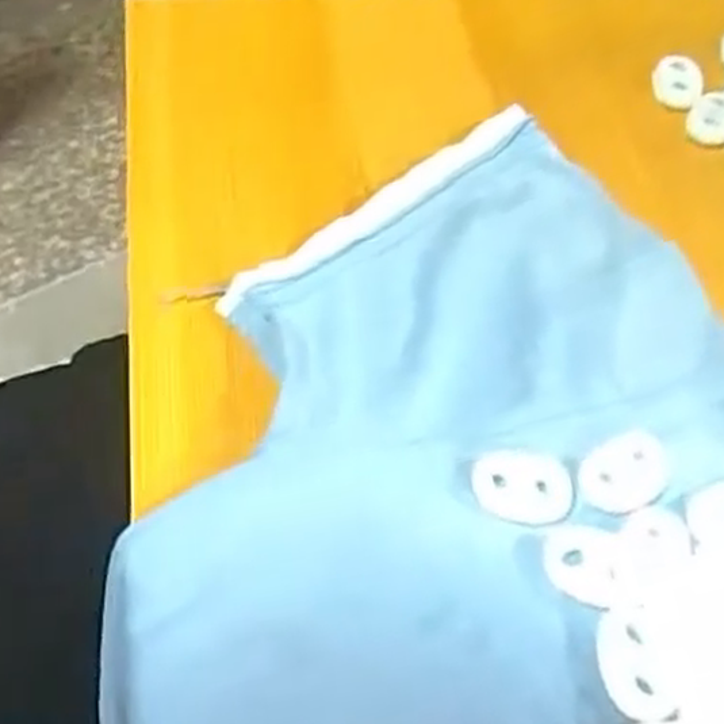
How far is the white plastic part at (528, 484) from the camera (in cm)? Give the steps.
Opposite edges: (471, 487), (573, 488)
Physical size ≈ 2.4 cm
Size in the image = √((573 - 471)² + (488 - 487)²) = 102 px
Focal length ≈ 1020 px
Distance = focal length × physical size / size in the image = 1020 × 2.4 / 102 = 24.0 cm
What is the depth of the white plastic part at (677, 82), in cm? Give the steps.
Opposite edges: (677, 54), (677, 110)
Physical size ≈ 1.8 cm
Size in the image = 110 - 54 = 56 px
Distance = focal length × physical size / size in the image = 1020 × 1.8 / 56 = 32.8 cm
